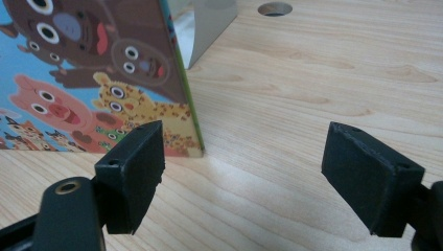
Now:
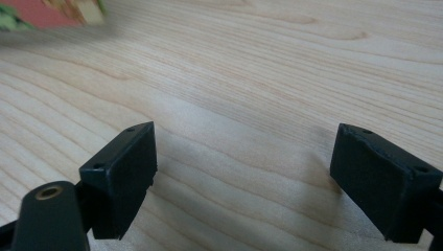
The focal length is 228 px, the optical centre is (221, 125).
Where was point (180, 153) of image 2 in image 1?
[230, 205]
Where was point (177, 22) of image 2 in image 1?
[223, 104]
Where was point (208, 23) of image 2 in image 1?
[246, 104]
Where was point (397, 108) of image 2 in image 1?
hidden
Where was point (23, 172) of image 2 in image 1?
hidden
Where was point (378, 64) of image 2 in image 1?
[381, 136]
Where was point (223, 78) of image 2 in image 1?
[259, 148]
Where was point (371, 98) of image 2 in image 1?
hidden
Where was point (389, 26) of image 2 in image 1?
[389, 104]
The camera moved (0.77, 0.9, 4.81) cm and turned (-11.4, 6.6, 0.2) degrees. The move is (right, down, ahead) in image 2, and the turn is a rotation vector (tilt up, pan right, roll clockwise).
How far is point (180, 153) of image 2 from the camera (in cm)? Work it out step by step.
Same point in image 1: (230, 205)
Lens distortion: small
Without the rotation = (230, 205) rotated by (11.4, -6.6, -0.2) degrees = (204, 157)
Shift in x = 204 - 180 = 24 px
Pixels from centre = 204 - 221 = -17 px
Depth = (focal length · move right - pixels from centre · move ahead) / shift = (228 · 0.77 - (-17) · 4.81) / 24 = (175.56 - (-81.77)) / 24 = 257.33 / 24 = 10.7 cm
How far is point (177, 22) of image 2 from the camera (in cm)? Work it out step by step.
Same point in image 1: (223, 104)
Lens distortion: small
Without the rotation = (223, 104) rotated by (11.4, -6.6, -0.2) degrees = (196, 56)
Shift in y = 56 - 22 = 34 px
Pixels from centre = 56 - 125 = -69 px
Depth = (focal length · move down - pixels from centre · move ahead) / shift = (228 · 0.9 - (-69) · 4.81) / 34 = (205.2 - (-331.89)) / 34 = 537.09 / 34 = 15.8 cm
